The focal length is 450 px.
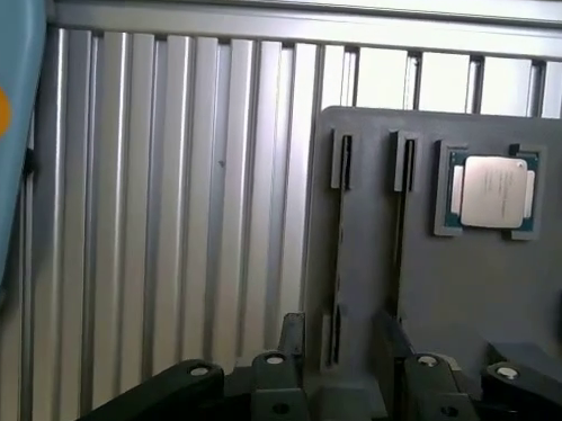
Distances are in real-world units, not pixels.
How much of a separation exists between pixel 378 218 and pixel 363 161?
0.037 m

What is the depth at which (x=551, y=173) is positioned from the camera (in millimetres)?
266

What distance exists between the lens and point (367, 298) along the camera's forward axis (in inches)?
10.96

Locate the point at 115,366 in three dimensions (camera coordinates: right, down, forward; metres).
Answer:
(-0.109, 0.103, 0.300)

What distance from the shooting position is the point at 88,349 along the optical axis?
0.302m

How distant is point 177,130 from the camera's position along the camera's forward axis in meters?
0.285

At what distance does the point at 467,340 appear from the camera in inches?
10.94

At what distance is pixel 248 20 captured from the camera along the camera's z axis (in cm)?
27.7

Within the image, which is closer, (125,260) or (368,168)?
(368,168)

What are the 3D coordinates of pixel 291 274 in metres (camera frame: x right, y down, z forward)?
(0.007, 0.041, 0.288)

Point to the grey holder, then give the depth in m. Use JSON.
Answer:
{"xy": [453, 295], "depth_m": 0.276}

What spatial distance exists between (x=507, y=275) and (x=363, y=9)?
0.625 feet

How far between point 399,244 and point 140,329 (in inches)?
6.92

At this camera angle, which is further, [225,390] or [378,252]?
[378,252]

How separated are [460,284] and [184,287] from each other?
0.581 feet

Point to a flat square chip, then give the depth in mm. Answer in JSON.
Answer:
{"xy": [493, 193], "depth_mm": 256}

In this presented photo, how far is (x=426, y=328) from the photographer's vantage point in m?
0.278

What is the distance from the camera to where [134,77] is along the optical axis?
0.930ft

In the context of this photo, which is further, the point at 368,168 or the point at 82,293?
the point at 82,293
